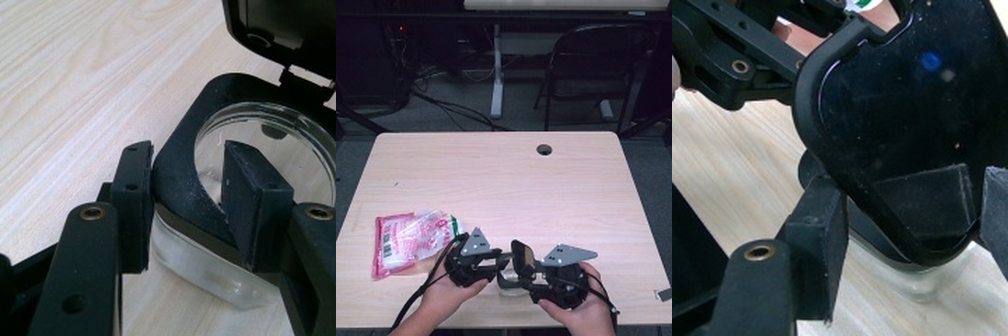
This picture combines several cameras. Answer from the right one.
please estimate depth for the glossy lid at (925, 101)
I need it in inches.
Around 5.1 inches.

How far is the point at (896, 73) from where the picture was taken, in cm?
I'd say 12.4 centimetres.

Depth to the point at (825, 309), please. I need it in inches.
3.0 inches.

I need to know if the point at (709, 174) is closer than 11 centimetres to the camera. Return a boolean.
false

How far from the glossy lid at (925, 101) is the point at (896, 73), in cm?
Straight line: 1.6 centimetres.

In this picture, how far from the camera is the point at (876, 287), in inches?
Maybe 7.7 inches.

